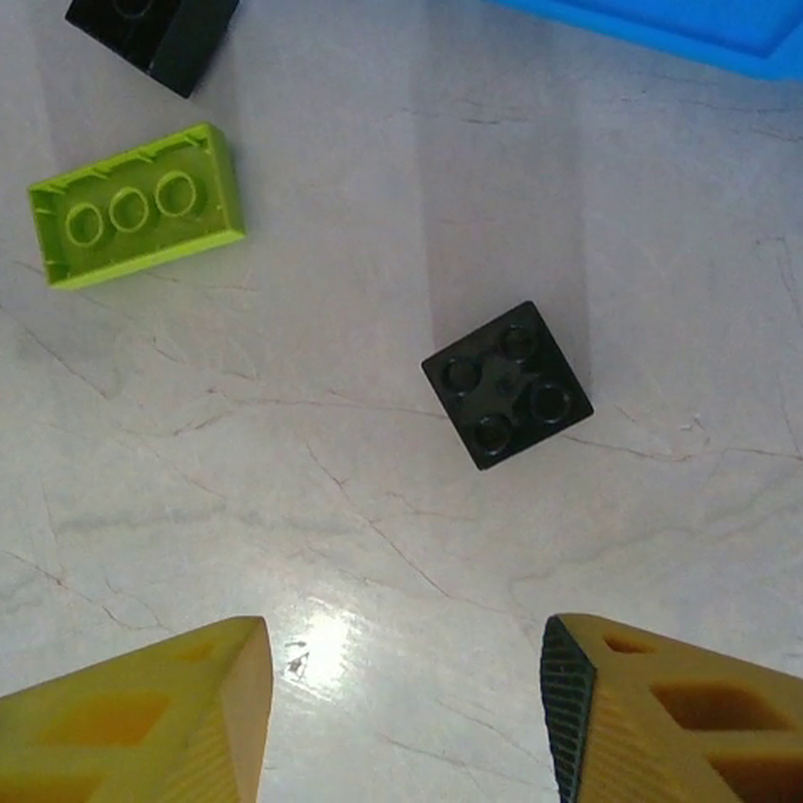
With x increasing to the right across the image, is the x-coordinate of the small black cube-like plastic brick seen at <507, 385> less than that of the lime-green lego seen at <154, 204>?
No.

Would cropping away the right half of the photo leave the lime-green lego seen at <154, 204> in it?
Yes.

